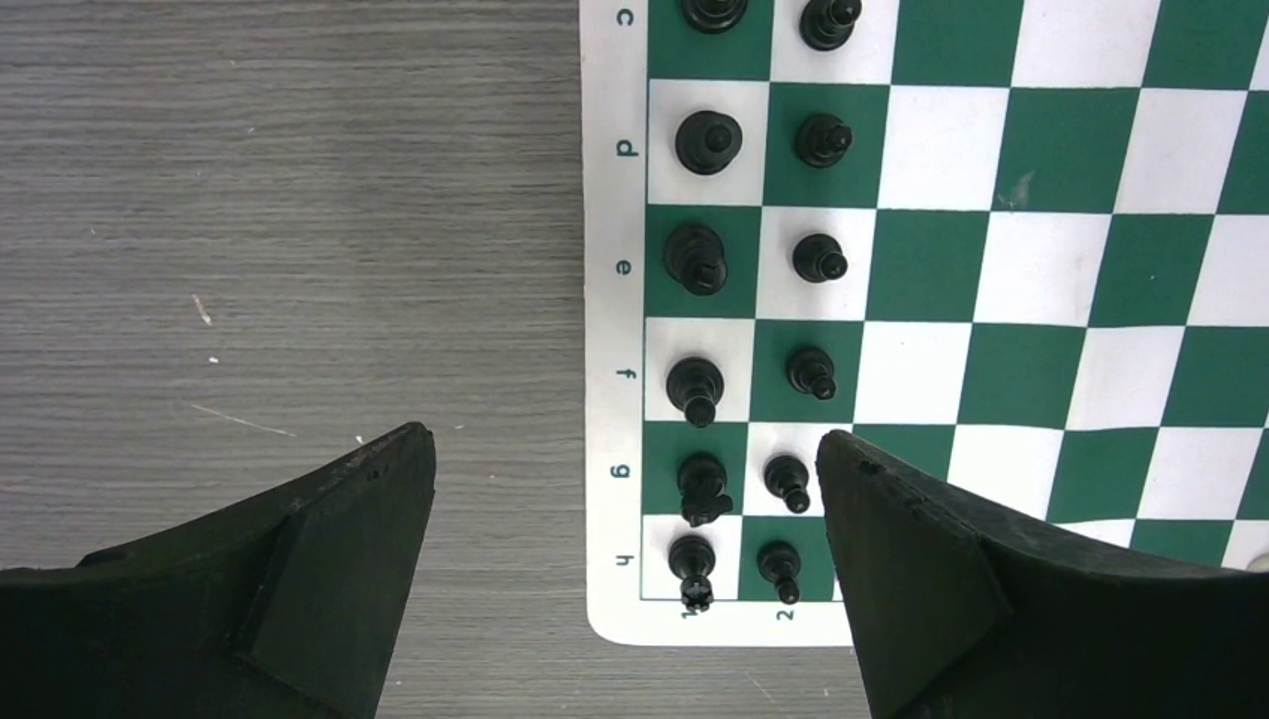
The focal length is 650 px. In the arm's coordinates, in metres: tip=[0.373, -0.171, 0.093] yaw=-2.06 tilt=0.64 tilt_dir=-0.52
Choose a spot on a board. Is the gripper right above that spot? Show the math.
Board: pixel (1037, 325)
Spot straight below the gripper: (622, 364)
Gap right in the picture ≈ 0.141 m
Gap up in the picture ≈ 0.014 m
Picture right, in the arm's axes = (cos(yaw), sin(yaw)) = (cos(-2.06), sin(-2.06)) = (-0.470, -0.883)
Picture up, in the arm's axes = (-sin(yaw), cos(yaw)) = (0.883, -0.470)
Move = gap right * picture right + gap up * picture up = 0.141 * (-0.470, -0.883) + 0.014 * (0.883, -0.470) = (-0.054, -0.131) m
Goal = tip + move = (0.373, -0.171) + (-0.054, -0.131) = (0.319, -0.302) m
Length of the move = sqrt((-0.054)^2 + (-0.131)^2) = 0.142 m
Lined up (within 0.02 m)? 0.142 >= 0.02, so no
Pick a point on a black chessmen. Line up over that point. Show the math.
Black chessmen: pixel (826, 138)
Spot straight below the gripper: (622, 364)
Gap right in the picture ≈ 0.059 m
Gap up in the picture ≈ 0.072 m
Picture right, in the arm's axes = (cos(yaw), sin(yaw)) = (cos(-2.06), sin(-2.06)) = (-0.470, -0.883)
Picture up, in the arm's axes = (-sin(yaw), cos(yaw)) = (0.883, -0.470)
Move = gap right * picture right + gap up * picture up = 0.059 * (-0.470, -0.883) + 0.072 * (0.883, -0.470) = (0.036, -0.086) m
Goal = tip + move = (0.373, -0.171) + (0.036, -0.086) = (0.409, -0.257) m
Length of the move = sqrt(0.036^2 + (-0.086)^2) = 0.093 m
Lined up already (within 0.02 m)? 0.093 >= 0.02, so no
